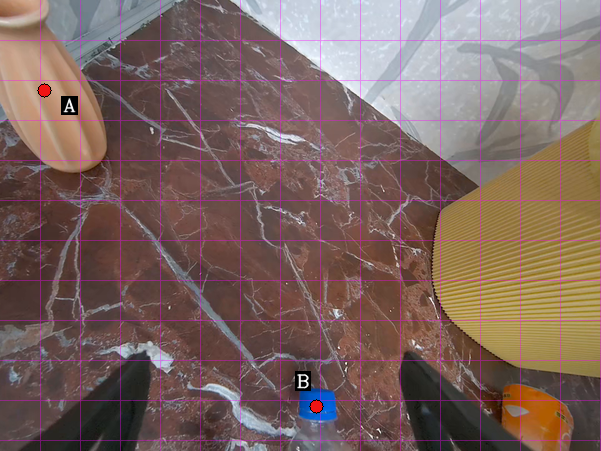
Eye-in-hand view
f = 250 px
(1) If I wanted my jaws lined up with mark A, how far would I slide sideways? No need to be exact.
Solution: Left by 15 centimeters
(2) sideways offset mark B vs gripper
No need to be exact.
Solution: Right by 4 centimeters
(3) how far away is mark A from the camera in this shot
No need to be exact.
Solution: 16 centimeters
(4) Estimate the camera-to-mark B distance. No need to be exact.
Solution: 20 centimeters
